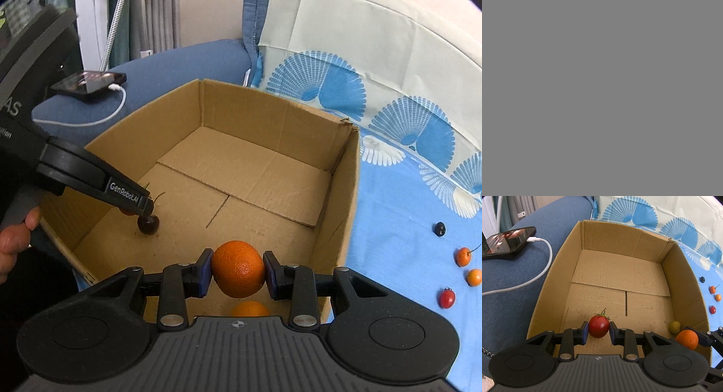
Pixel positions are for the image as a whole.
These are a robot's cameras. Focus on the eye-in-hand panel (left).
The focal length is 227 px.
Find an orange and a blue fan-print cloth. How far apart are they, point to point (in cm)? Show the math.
Orange: pixel (237, 268), depth ≈ 11.5 cm
Blue fan-print cloth: pixel (391, 235), depth ≈ 30.8 cm
Gap in the image plane ≈ 25.4 cm
Depth gap = 30.8 − 11.5 = 19.3 cm
Distance = √(gap in the image plane² + depth gap²) = √(25.4² + 19.3²) = 31.9 cm
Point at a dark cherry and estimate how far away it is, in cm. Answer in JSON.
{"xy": [148, 224], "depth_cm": 24.7}
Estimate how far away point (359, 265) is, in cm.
27.0
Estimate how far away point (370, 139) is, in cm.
47.0
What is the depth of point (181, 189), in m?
0.313
